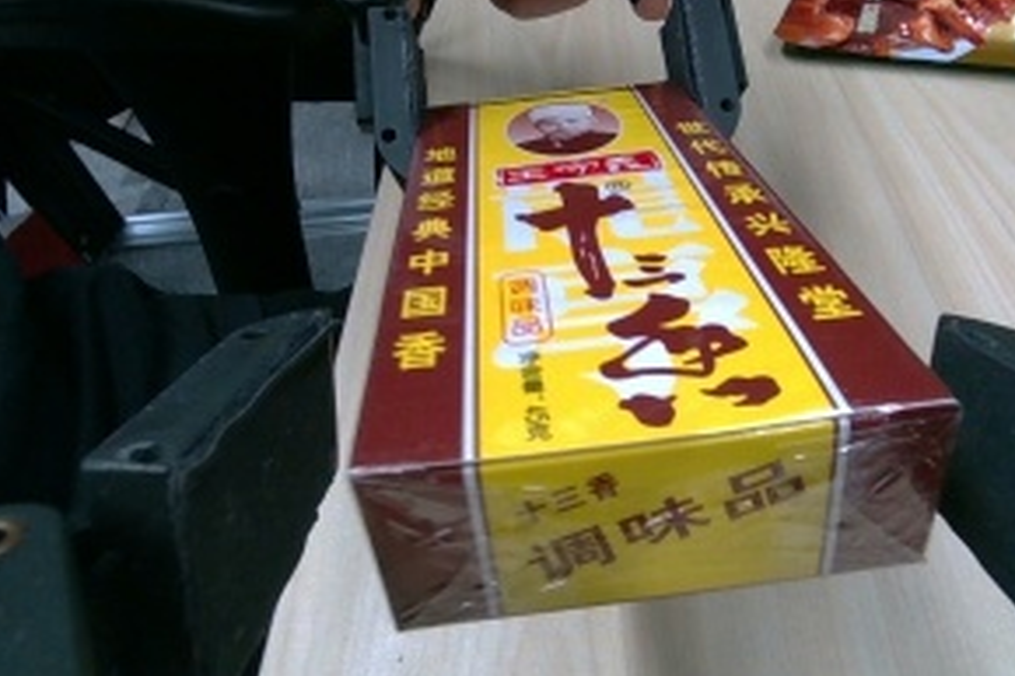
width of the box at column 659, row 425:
2.4 inches.
